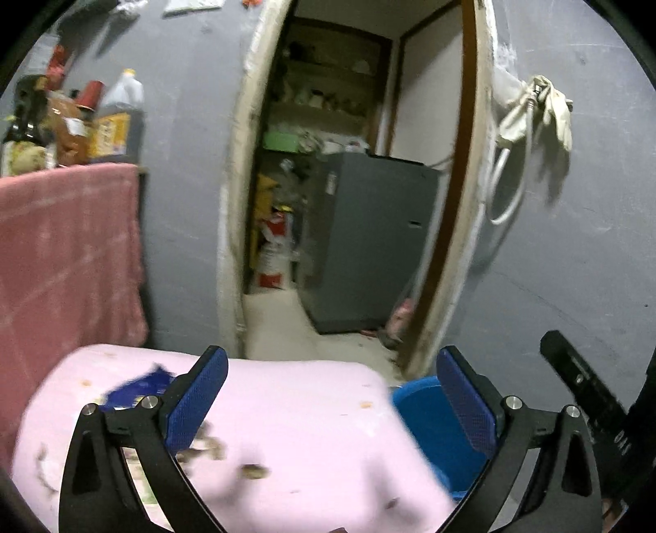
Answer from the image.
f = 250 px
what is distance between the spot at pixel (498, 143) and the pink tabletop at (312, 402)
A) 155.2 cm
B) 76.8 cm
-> B
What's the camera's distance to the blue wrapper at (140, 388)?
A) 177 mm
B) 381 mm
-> A
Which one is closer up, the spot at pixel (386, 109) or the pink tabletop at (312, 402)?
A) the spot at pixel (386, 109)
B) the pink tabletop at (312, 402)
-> B
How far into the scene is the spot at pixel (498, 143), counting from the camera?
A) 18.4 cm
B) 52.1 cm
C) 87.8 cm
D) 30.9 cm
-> B
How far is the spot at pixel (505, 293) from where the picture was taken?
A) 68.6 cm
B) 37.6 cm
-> A
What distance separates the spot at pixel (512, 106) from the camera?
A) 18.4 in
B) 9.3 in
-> A
